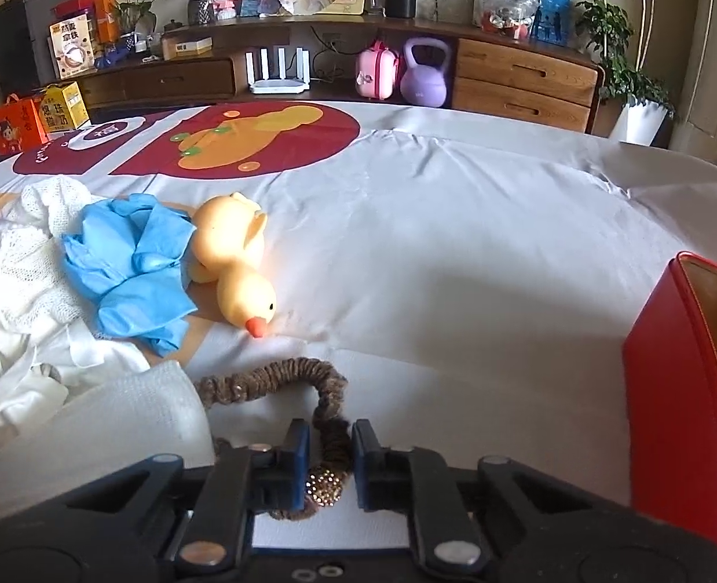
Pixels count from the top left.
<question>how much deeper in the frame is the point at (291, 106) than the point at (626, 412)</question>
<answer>Roughly 293mm.</answer>
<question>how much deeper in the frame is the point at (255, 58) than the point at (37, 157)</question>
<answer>Roughly 1117mm.</answer>
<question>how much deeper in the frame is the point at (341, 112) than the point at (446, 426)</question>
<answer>Roughly 279mm.</answer>
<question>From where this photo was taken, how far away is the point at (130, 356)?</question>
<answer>It's roughly 165mm from the lens.</answer>
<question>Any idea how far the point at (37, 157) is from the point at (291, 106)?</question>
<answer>Around 321mm, point to point.</answer>
